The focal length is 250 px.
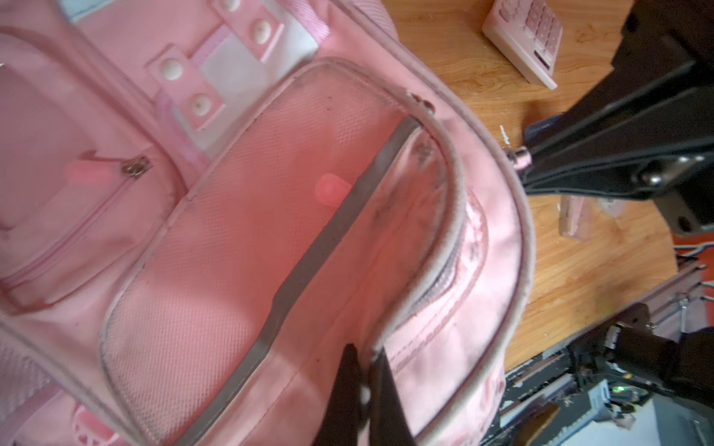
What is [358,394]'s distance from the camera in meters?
0.071

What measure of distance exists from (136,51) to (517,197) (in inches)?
9.22

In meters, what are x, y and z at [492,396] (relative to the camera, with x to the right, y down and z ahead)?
(0.056, 0.074, 0.109)

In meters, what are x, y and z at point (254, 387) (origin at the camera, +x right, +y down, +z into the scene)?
(-0.059, 0.087, 0.136)

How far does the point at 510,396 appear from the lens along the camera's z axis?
34.4 centimetres

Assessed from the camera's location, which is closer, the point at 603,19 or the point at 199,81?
the point at 199,81

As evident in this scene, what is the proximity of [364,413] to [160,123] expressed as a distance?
0.189 metres

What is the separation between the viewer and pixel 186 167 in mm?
157

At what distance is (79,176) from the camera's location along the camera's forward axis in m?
0.154

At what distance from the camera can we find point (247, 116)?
5.88 inches

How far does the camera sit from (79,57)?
0.152m

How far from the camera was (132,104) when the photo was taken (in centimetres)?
15.8

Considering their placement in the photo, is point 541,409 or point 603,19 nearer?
point 541,409

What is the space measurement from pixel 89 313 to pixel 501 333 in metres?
0.226

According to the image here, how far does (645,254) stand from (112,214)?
0.736 metres

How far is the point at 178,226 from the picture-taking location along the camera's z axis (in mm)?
153

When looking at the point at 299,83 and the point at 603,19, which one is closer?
the point at 299,83
